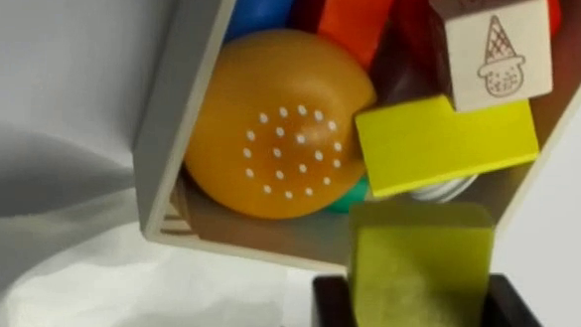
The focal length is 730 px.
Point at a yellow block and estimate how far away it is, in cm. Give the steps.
Pixel: (430, 144)
Endpoints: (364, 156), (532, 117)
Span in the image = sqrt((532 - 364)^2 + (156 - 117)^2) = 172 px
Actual span: about 5.9 cm
Depth = focal length * actual span / span in the image = 730 * 5.9 / 172 = 25.0 cm
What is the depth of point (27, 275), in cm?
24.8
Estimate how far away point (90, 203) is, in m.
0.291
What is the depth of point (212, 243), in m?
0.256
